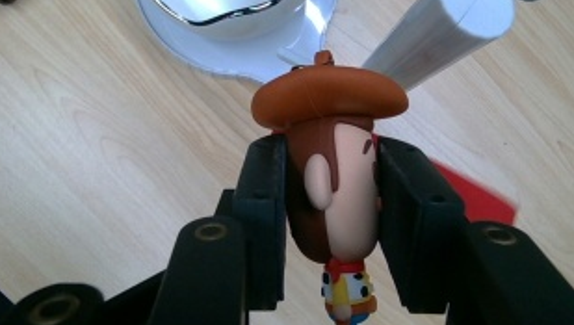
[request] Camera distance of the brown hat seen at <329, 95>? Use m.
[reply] approximately 0.090 m
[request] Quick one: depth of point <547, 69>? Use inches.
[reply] approximately 14.2 in
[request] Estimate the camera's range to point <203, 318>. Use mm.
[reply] approximately 53 mm
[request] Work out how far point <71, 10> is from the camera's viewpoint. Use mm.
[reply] approximately 331 mm
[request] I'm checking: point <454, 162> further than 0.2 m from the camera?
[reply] yes
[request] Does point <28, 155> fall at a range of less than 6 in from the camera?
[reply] no
